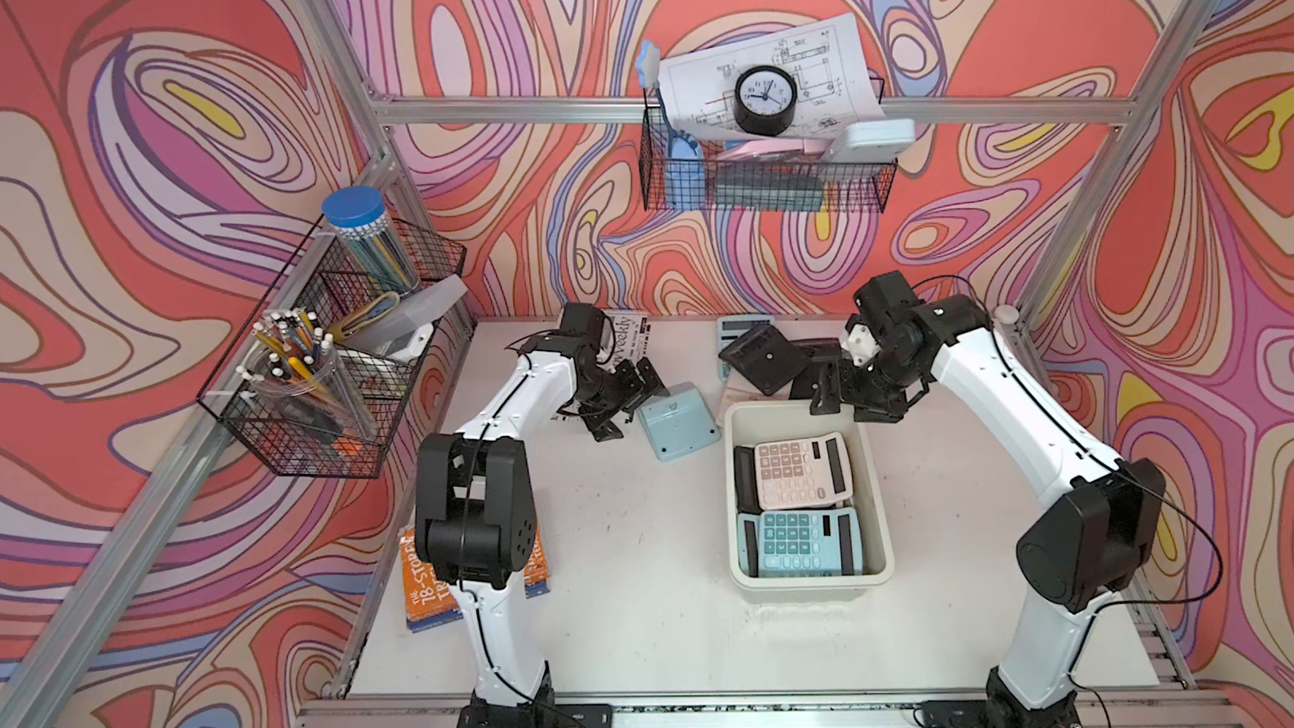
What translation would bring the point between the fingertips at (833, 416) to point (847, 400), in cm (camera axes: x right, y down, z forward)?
-0.3, -2.8, -10.6
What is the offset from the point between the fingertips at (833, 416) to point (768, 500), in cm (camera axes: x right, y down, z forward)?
-8.8, 13.4, 5.8
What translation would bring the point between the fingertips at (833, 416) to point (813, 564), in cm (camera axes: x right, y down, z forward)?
-3.1, 20.9, -1.4
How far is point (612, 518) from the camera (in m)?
0.95
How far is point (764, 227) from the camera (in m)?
1.10
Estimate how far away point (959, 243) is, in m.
1.13
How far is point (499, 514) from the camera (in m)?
0.52
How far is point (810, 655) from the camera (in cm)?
82.0
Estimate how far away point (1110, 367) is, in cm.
100.2
